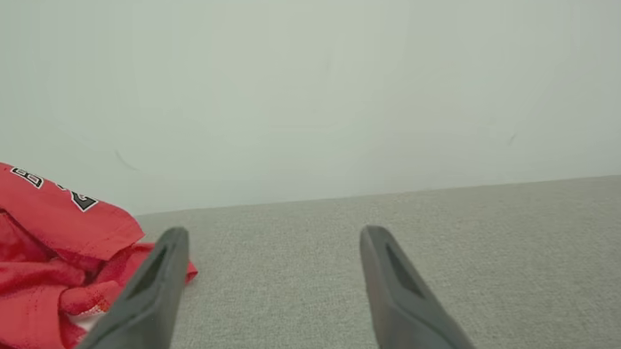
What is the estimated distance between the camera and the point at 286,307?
29.4 centimetres

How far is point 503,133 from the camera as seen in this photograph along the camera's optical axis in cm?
63.9

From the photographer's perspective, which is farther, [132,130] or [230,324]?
[132,130]

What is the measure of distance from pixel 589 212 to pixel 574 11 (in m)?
0.321

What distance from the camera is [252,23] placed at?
1.880ft

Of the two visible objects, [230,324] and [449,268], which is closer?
[230,324]

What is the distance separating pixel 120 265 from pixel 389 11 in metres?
0.459

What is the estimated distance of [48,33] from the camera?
55.8 centimetres

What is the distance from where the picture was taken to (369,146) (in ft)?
2.078

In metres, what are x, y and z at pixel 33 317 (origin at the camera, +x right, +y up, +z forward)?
(-0.155, -0.080, 0.224)

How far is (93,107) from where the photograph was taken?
592 millimetres

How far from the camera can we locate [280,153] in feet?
2.064

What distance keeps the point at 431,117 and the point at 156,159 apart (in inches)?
15.56

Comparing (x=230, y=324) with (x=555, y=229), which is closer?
(x=230, y=324)

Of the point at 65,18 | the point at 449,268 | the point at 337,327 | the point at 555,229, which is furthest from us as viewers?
the point at 65,18

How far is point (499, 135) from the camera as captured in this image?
63.9cm

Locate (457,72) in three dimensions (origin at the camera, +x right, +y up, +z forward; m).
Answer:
(0.194, 0.136, 0.608)

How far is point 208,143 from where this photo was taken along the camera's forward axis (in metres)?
0.618

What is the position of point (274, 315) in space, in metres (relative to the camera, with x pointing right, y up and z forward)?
(-0.025, -0.095, 0.285)

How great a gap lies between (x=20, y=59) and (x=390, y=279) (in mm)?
659

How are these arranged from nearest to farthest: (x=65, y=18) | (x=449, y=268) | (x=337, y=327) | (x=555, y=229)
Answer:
(x=337, y=327), (x=449, y=268), (x=555, y=229), (x=65, y=18)

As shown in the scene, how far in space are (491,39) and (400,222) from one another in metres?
0.332

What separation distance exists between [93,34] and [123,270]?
400mm
